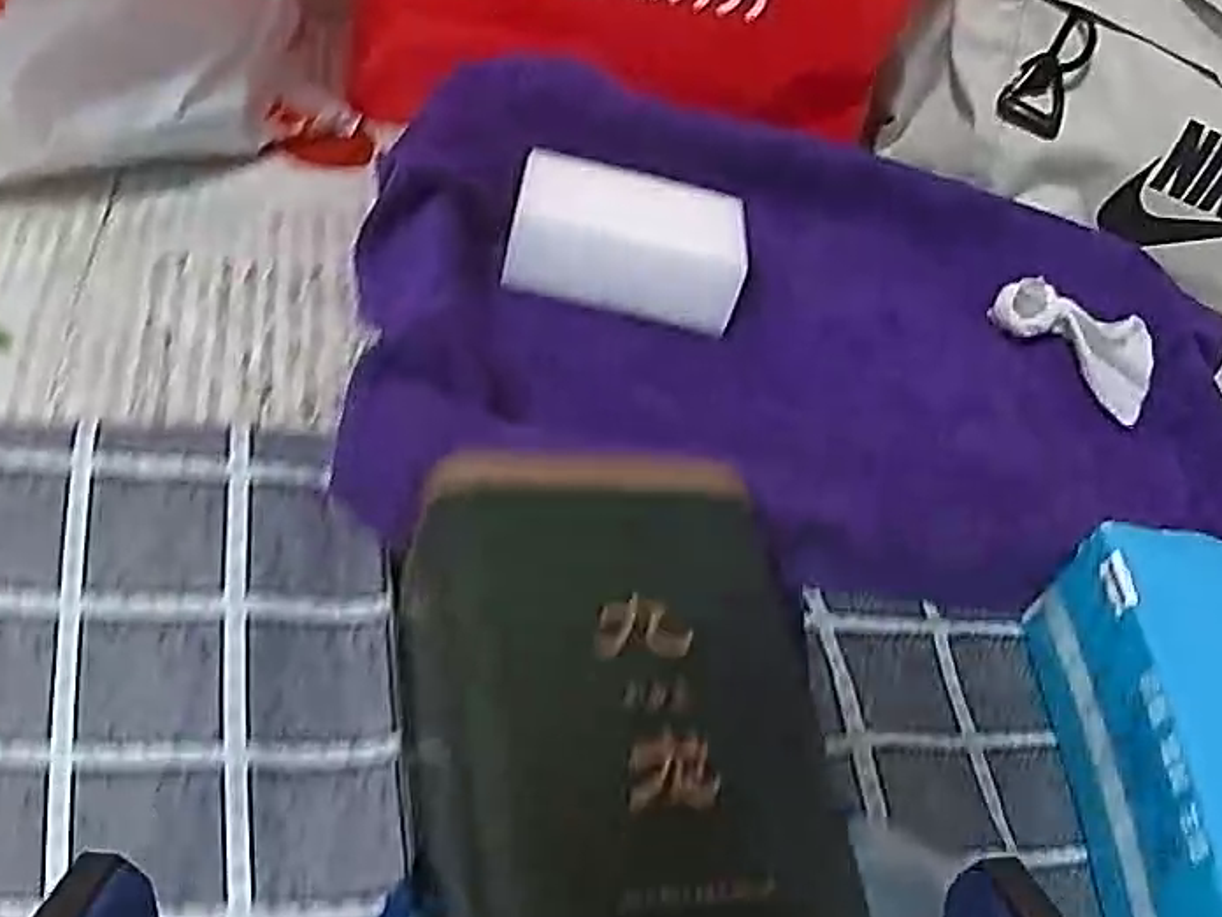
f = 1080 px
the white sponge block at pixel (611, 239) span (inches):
3.2
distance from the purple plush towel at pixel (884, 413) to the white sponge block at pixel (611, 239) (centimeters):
11.5
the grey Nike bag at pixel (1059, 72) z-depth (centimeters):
41.1
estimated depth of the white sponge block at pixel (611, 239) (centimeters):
35.3
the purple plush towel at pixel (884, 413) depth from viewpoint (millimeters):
373
